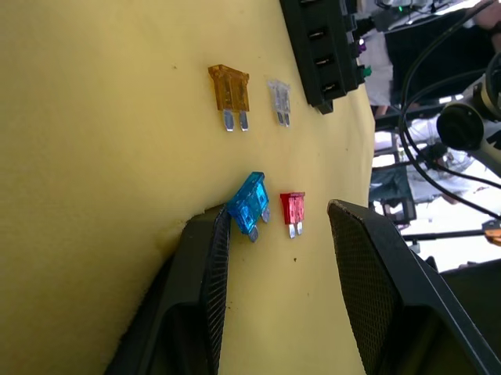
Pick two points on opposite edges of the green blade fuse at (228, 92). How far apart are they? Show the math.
True span ≈ 2.2 cm
Opposite edges: (228, 67), (228, 130)
Span in the image = 130 - 67 = 63 px
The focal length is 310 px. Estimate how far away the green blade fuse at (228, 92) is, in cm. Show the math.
Depth = focal length * true span / span in the image = 310 * 2.2 / 63 = 10.8 cm
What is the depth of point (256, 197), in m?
0.107
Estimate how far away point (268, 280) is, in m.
0.114
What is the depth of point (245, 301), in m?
0.098
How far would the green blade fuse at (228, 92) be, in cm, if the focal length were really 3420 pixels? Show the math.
Depth = focal length * true span / span in the image = 3420 * 2.2 / 63 = 119.4 cm
